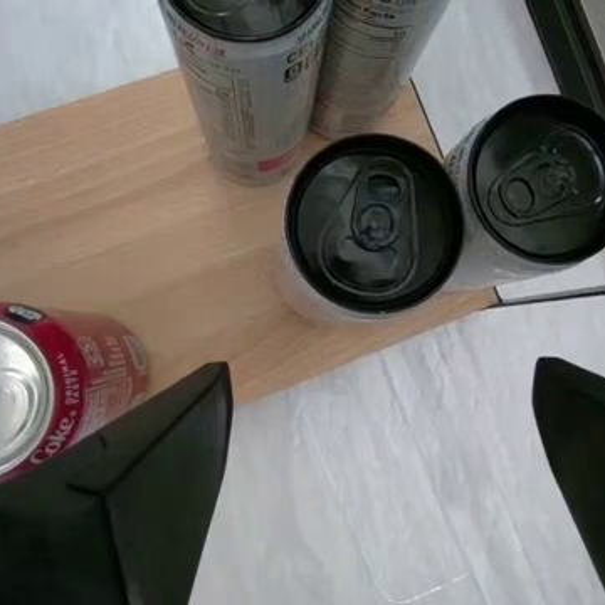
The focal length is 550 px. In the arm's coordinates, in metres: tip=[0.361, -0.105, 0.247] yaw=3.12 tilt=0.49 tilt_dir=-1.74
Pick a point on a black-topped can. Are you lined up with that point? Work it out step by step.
Black-topped can: pixel (373, 227)
Where the gripper would land: (318, 379)
Offset right in the picture ~ 0.005 m
Offset up in the picture ~ 0.047 m
Picture right, in the arm's axes = (cos(yaw), sin(yaw)) = (cos(3.12), sin(3.12)) = (-1.000, 0.022)
Picture up, in the arm's axes = (-sin(yaw), cos(yaw)) = (-0.022, -1.000)
Move = offset right * picture right + offset up * picture up = 0.005 * (-1.000, 0.022) + 0.047 * (-0.022, -1.000) = (-0.006, -0.047) m
New position = tip + move = (0.361, -0.105) + (-0.006, -0.047) = (0.355, -0.152) m
Distance to move = sqrt((-0.006)**2 + (-0.047)**2) = 0.047 m
Lined up (within 0.02 m)? 0.047 >= 0.02, so no
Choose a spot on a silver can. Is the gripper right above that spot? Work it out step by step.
Silver can: pixel (246, 42)
Where the gripper would land: (318, 379)
Offset right in the picture ~ -0.033 m
Offset up in the picture ~ 0.106 m
Picture right, in the arm's axes = (cos(yaw), sin(yaw)) = (cos(3.12), sin(3.12)) = (-1.000, 0.022)
Picture up, in the arm's axes = (-sin(yaw), cos(yaw)) = (-0.022, -1.000)
Move = offset right * picture right + offset up * picture up = -0.033 * (-1.000, 0.022) + 0.106 * (-0.022, -1.000) = (0.031, -0.107) m
New position = tip + move = (0.361, -0.105) + (0.031, -0.107) = (0.392, -0.212) m
Distance to move = sqrt(0.031**2 + (-0.107)**2) = 0.111 m
Lined up (within 0.02 m)? 0.111 >= 0.02, so no
